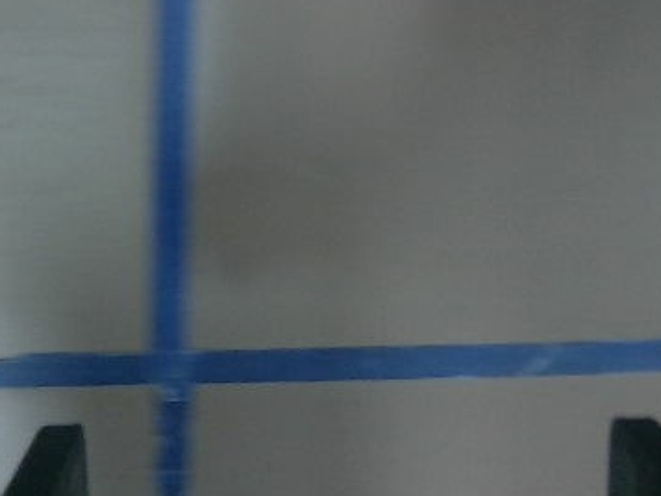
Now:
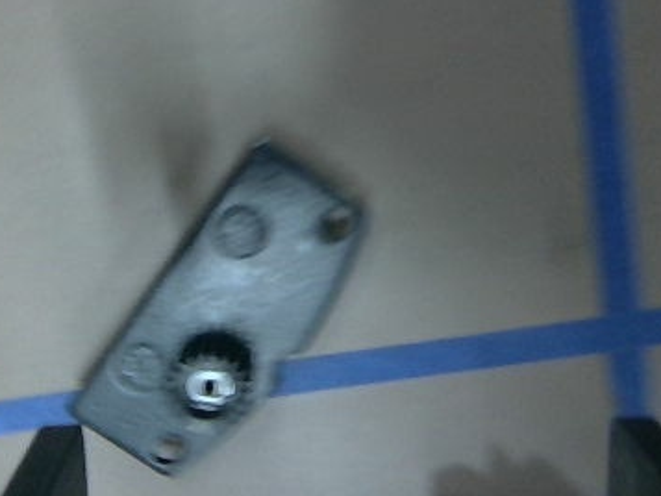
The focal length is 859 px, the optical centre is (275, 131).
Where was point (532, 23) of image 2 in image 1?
out of view
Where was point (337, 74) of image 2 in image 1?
out of view
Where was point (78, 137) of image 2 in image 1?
out of view
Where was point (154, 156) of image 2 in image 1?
out of view
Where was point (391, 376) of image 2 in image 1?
out of view
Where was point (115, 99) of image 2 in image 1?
out of view
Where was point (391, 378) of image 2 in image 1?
out of view
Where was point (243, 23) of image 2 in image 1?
out of view
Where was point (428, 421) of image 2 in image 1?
out of view
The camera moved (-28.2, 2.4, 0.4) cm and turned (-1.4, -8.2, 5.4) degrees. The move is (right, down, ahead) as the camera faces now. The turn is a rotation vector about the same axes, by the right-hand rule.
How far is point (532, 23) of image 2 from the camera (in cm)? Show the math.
Same point in image 1: out of view, so can't triangulate
Depth by eye ~ 23.4 cm
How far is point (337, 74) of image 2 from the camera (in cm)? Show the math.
Same point in image 1: out of view, so can't triangulate
Depth by eye ~ 24.0 cm
